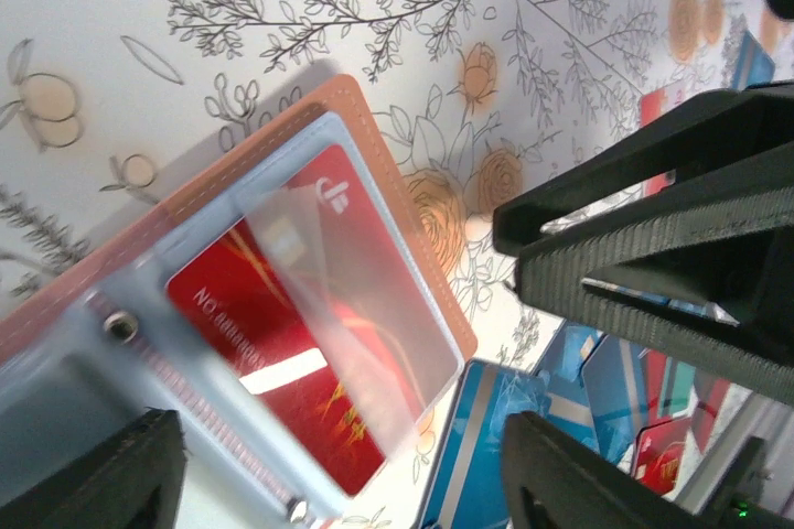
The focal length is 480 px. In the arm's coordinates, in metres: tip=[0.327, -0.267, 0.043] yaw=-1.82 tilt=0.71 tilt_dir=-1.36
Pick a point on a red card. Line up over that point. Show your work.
Red card: at (658, 449)
Going straight down, the gripper lands at: (275, 391)
Offset right in the image ≈ 0.278 m
Offset up in the image ≈ -0.116 m
Image right, in the arm's axes = (cos(yaw), sin(yaw)) = (cos(-1.82), sin(-1.82)) = (-0.247, -0.969)
Image up, in the arm's axes = (-sin(yaw), cos(yaw)) = (0.969, -0.247)
Move = offset right · image right + offset up · image up = 0.278 · (-0.247, -0.969) + (-0.116) · (0.969, -0.247) = (-0.181, -0.241) m
Goal = tip + move = (0.327, -0.267) + (-0.181, -0.241) = (0.146, -0.508) m
Length of the move = √((-0.181)² + (-0.241)²) = 0.301 m
Already lined up (within 0.02 m)? 0.301 ≥ 0.02, so no
